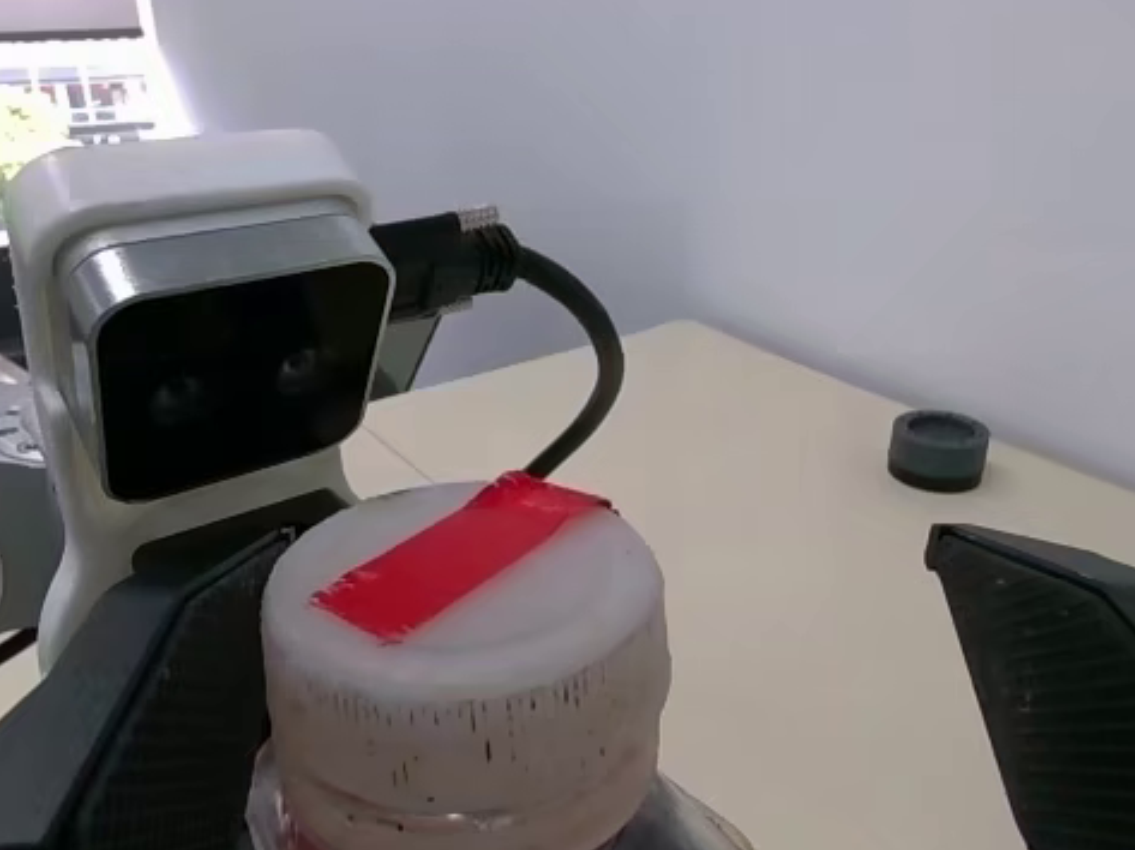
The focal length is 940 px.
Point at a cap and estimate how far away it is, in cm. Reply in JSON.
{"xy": [473, 750], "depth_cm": 7.9}
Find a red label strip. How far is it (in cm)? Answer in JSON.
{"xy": [394, 594], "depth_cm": 8.8}
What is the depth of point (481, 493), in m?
0.10
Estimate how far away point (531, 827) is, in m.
0.08
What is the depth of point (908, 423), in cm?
65.7
